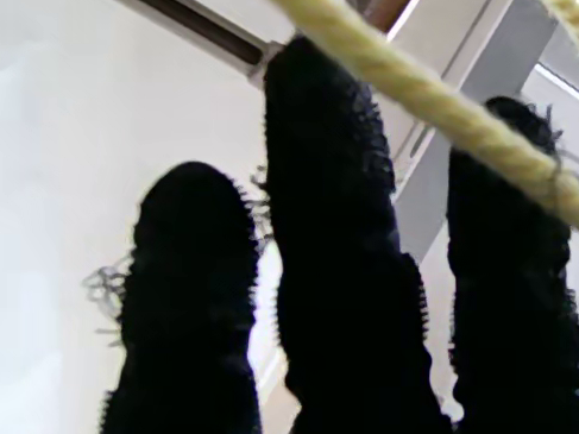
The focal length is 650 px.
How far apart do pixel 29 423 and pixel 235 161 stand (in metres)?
0.21

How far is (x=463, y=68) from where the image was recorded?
1.475 ft

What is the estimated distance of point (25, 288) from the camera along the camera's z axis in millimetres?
466

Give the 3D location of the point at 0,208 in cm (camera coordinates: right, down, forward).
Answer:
(-16.6, -0.7, 45.4)

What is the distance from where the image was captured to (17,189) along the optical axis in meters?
0.45

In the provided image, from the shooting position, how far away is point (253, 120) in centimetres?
45.2

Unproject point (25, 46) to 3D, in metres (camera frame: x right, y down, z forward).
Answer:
(-0.147, -0.101, 0.429)

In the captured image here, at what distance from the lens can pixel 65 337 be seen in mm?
474

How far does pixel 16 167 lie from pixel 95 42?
0.295ft

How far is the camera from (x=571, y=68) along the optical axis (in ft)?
1.51

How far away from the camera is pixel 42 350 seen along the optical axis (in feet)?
1.55

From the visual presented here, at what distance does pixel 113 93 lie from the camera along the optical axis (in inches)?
17.32
